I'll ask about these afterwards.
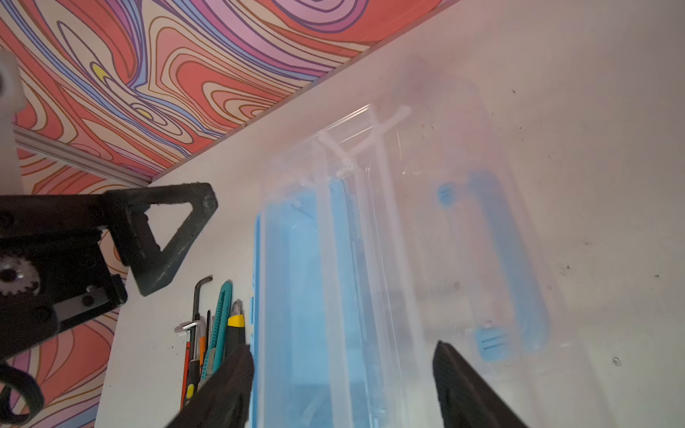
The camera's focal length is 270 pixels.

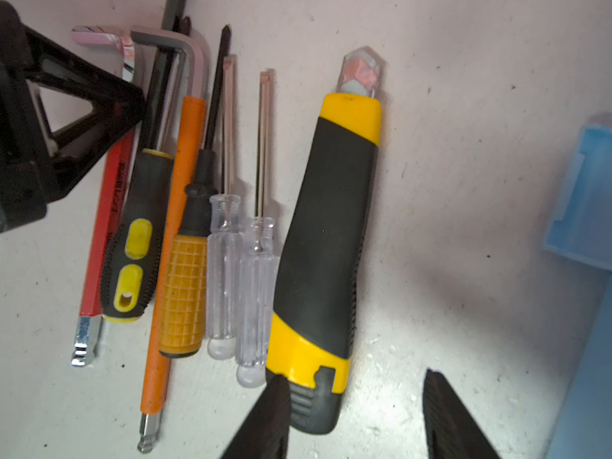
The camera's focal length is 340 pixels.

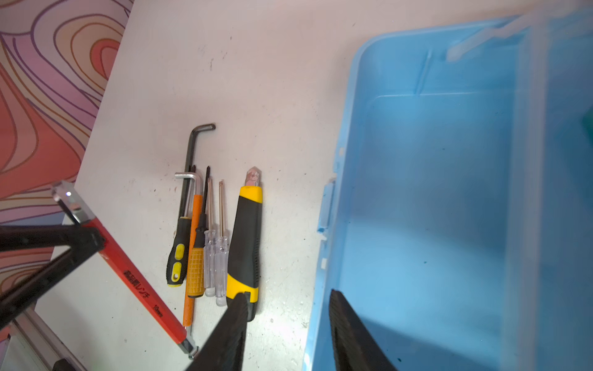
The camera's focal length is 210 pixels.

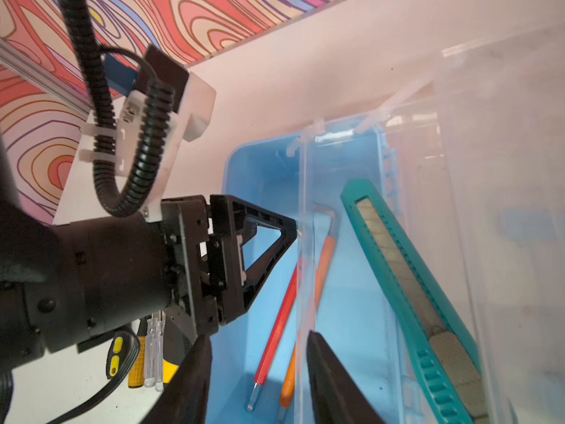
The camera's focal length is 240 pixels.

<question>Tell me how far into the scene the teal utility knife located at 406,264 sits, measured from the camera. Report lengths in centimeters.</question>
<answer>15.9 centimetres</answer>
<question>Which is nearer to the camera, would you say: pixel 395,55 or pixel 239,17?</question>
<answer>pixel 395,55</answer>
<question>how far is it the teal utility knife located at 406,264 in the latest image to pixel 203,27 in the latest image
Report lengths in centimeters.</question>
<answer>51.0 centimetres</answer>
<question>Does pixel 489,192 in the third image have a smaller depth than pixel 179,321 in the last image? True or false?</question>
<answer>false</answer>
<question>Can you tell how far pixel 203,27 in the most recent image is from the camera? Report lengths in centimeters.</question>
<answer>43.7 centimetres</answer>
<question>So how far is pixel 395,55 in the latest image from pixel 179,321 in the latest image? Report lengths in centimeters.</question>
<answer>35.1 centimetres</answer>
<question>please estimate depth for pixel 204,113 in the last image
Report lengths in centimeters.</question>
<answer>14.4 centimetres</answer>
